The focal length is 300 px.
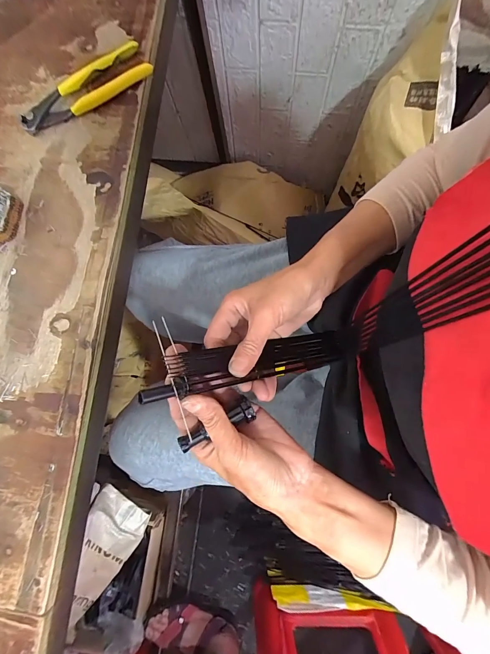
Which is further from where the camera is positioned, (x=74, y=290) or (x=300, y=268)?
(x=74, y=290)

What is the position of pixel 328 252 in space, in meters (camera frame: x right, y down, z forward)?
(0.077, -0.069, 0.281)

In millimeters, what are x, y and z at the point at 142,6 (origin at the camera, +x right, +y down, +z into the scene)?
(-126, -394, 373)

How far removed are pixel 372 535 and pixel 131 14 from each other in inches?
24.51

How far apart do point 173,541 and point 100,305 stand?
2.618 feet

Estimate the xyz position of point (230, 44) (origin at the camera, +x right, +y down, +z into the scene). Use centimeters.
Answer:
(-2.9, -54.8, 59.1)

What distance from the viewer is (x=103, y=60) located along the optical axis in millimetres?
354

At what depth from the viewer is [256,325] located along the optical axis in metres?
0.260

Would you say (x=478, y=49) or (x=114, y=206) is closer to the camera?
(x=114, y=206)

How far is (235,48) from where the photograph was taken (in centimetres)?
59.7

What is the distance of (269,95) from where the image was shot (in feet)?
2.282

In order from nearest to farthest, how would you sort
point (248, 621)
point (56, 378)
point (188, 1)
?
point (56, 378) < point (188, 1) < point (248, 621)

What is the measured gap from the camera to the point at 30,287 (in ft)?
1.128

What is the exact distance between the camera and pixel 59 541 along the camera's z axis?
0.991 ft

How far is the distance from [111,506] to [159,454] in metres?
0.457

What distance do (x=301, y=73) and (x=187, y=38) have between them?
23.6 cm

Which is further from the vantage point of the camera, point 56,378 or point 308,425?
point 308,425

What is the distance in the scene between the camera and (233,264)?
1.357 feet

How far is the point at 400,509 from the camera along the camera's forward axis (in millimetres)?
280

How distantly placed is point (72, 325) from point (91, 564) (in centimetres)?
62.3

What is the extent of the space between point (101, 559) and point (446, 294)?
2.766ft

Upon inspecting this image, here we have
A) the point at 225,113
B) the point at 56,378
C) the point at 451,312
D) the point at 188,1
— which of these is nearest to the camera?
the point at 451,312

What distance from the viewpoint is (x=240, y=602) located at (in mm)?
911
